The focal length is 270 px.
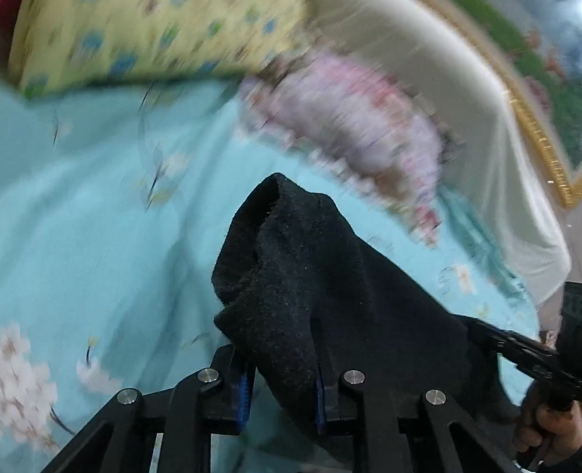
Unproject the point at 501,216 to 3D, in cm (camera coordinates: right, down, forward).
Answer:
(61.6, -7.0, 61.8)

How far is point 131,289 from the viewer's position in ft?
0.49

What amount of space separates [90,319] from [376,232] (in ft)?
1.22

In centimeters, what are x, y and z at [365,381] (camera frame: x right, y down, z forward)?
(2.4, 4.5, 7.3)

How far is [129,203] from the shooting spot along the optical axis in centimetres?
18.5

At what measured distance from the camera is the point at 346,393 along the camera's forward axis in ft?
0.23

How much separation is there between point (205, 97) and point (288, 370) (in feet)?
1.18

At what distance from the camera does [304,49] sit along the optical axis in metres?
0.43

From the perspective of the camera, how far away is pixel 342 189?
1.349 feet

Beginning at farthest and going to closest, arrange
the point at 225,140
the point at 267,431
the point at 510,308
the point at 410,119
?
the point at 510,308, the point at 410,119, the point at 225,140, the point at 267,431

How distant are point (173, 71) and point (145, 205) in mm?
200

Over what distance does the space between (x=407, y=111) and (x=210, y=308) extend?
0.51 meters

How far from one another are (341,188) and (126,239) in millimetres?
323

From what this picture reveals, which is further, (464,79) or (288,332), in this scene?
(464,79)

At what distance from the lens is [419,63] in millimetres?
444

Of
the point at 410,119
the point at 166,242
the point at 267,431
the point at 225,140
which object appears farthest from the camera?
the point at 410,119

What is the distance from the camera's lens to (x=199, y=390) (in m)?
0.07

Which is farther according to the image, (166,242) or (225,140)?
(225,140)

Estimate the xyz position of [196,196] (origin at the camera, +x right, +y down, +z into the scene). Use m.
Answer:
(-0.081, -0.035, 0.222)

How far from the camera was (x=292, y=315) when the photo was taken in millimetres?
102

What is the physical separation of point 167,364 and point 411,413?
0.440 ft

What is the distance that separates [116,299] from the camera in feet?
0.46

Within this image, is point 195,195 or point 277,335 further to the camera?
point 195,195
